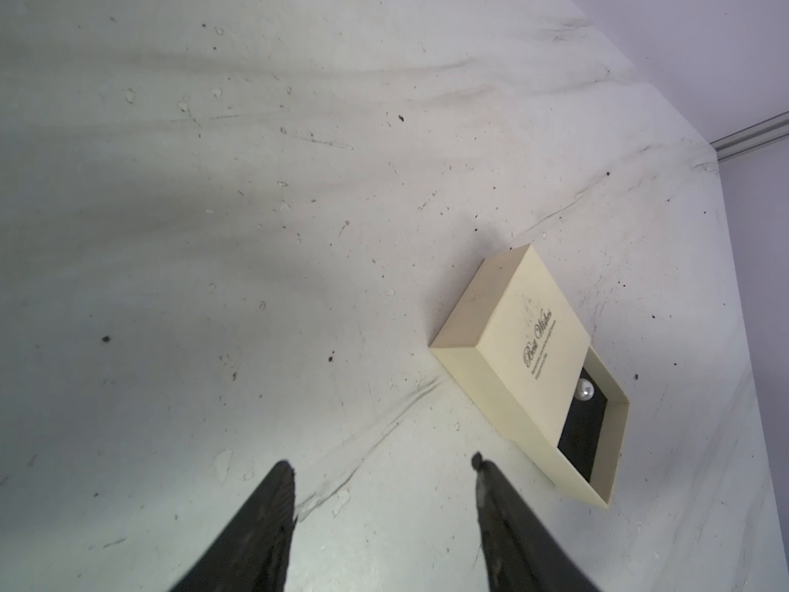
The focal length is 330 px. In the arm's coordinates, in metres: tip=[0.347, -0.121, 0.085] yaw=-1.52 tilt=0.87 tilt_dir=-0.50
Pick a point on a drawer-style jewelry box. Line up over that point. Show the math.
Drawer-style jewelry box: pixel (518, 327)
Going straight down, the gripper lands at: (311, 443)
Offset right in the picture ≈ 0.101 m
Offset up in the picture ≈ 0.052 m
Picture right, in the arm's axes = (cos(yaw), sin(yaw)) = (cos(-1.52), sin(-1.52)) = (0.051, -0.999)
Picture up, in the arm's axes = (-sin(yaw), cos(yaw)) = (0.999, 0.051)
Move = offset right × picture right + offset up × picture up = 0.101 × (0.051, -0.999) + 0.052 × (0.999, 0.051) = (0.057, -0.098) m
New position = tip + move = (0.347, -0.121) + (0.057, -0.098) = (0.404, -0.219) m
Distance to move = √(0.057² + (-0.098)²) = 0.113 m
Lined up already (within 0.02 m)? 0.113 ≥ 0.02, so no
